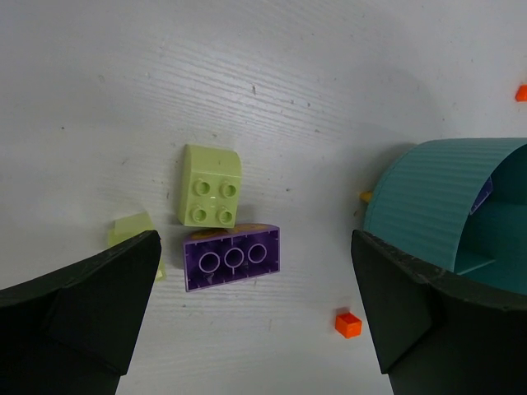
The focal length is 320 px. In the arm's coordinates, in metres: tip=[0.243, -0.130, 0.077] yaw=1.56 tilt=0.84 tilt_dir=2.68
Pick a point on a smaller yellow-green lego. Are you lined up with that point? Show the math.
Smaller yellow-green lego: at (128, 226)
Spot straight below the gripper: (220, 218)
Gap right in the image ~ -0.050 m
Gap up in the image ~ 0.000 m
Image right, in the arm's axes = (cos(yaw), sin(yaw)) = (cos(1.56), sin(1.56)) = (0.011, 1.000)
Image up, in the arm's axes = (-sin(yaw), cos(yaw)) = (-1.000, 0.011)
Move = gap right * image right + gap up * image up = -0.050 * (0.011, 1.000) + 0.000 * (-1.000, 0.011) = (-0.001, -0.050) m
Target = tip + move = (0.243, -0.130) + (-0.001, -0.050) = (0.242, -0.180) m
Distance to move = sqrt((-0.001)**2 + (-0.050)**2) = 0.050 m
Lined up (within 0.02 m)? 0.050 >= 0.02, so no
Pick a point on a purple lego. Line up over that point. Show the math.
Purple lego: at (240, 253)
Spot straight below the gripper: (220, 218)
Gap right in the image ~ 0.014 m
Gap up in the image ~ -0.024 m
Image right, in the arm's axes = (cos(yaw), sin(yaw)) = (cos(1.56), sin(1.56)) = (0.011, 1.000)
Image up, in the arm's axes = (-sin(yaw), cos(yaw)) = (-1.000, 0.011)
Move = gap right * image right + gap up * image up = 0.014 * (0.011, 1.000) + (-0.024) * (-1.000, 0.011) = (0.024, 0.014) m
Target = tip + move = (0.243, -0.130) + (0.024, 0.014) = (0.267, -0.116) m
Distance to move = sqrt(0.024**2 + 0.014**2) = 0.028 m
Lined up already (within 0.02 m)? 0.028 >= 0.02, so no
